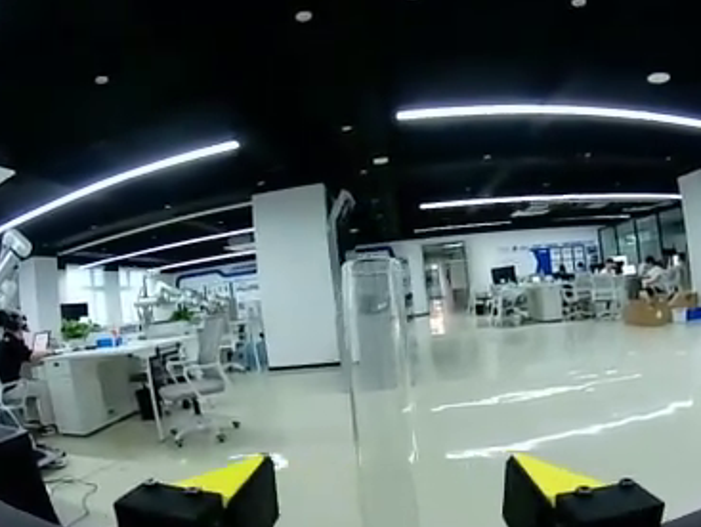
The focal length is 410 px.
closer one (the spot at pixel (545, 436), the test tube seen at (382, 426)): The test tube seen at (382, 426)
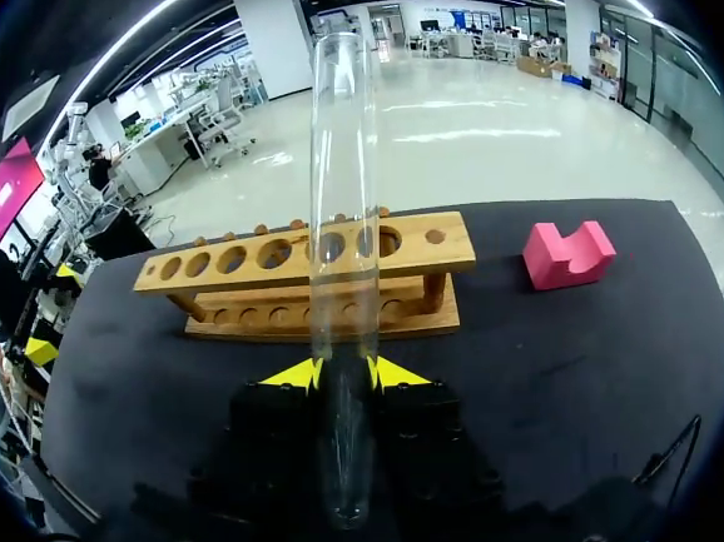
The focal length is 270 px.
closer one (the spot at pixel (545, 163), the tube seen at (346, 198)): The tube seen at (346, 198)
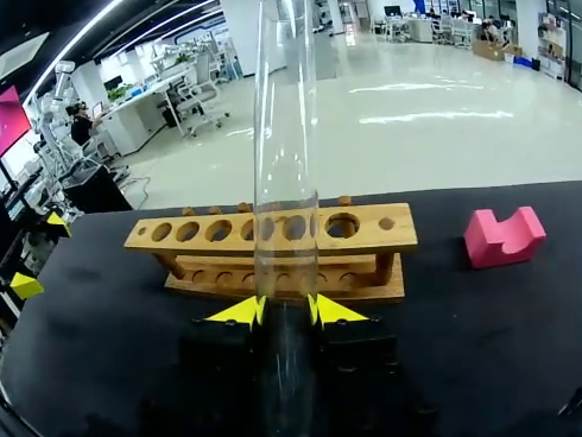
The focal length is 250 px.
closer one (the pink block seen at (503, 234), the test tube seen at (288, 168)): The test tube
